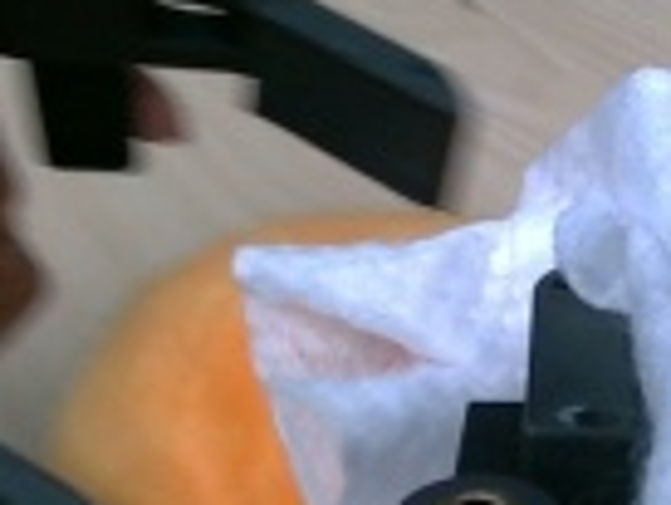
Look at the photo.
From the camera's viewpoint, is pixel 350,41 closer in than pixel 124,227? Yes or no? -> yes
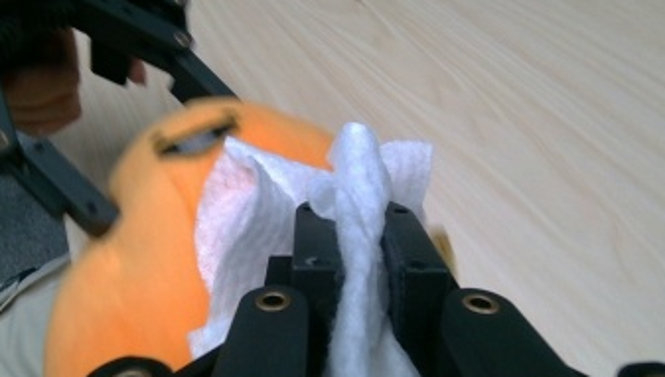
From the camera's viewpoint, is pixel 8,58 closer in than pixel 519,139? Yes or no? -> yes
